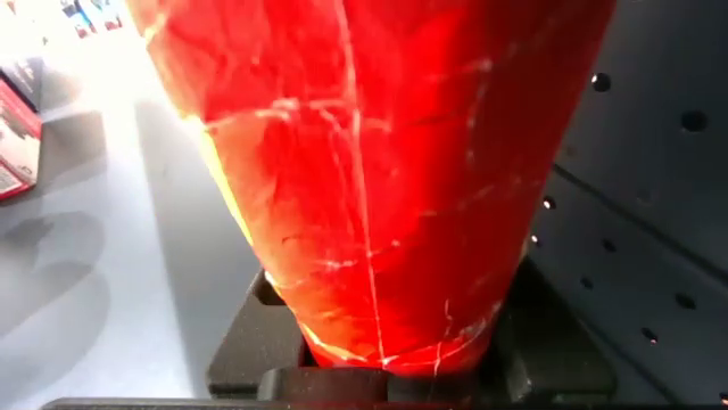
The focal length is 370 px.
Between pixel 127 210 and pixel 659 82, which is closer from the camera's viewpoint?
pixel 659 82

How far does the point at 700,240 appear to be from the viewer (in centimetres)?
9.8

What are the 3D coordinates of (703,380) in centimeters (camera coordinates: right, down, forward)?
(10.7, 5.5, 11.6)

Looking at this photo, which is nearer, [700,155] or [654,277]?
[700,155]

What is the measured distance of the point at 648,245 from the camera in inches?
4.42

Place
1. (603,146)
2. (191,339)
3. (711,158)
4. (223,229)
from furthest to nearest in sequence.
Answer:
(223,229), (191,339), (603,146), (711,158)

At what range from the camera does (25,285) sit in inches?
8.15

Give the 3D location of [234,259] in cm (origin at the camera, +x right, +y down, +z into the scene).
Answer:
(-6.9, 3.0, 20.4)

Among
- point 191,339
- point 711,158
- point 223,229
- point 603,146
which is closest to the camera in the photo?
point 711,158

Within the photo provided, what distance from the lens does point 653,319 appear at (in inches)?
4.84

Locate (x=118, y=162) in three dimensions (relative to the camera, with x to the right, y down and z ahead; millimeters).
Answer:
(-178, -30, 274)

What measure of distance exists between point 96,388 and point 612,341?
0.218 meters

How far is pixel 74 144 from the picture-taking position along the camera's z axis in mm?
295

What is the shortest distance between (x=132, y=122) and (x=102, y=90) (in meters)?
0.078

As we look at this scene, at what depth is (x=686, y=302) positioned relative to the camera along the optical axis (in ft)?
0.364

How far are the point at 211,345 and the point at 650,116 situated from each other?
0.611 ft

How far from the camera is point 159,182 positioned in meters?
0.253

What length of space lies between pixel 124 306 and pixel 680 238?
0.233 m

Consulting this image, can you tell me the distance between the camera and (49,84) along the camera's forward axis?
14.48 inches

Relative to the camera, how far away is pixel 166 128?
0.298 meters

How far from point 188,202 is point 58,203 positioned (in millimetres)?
94

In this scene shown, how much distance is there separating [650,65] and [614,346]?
0.106m
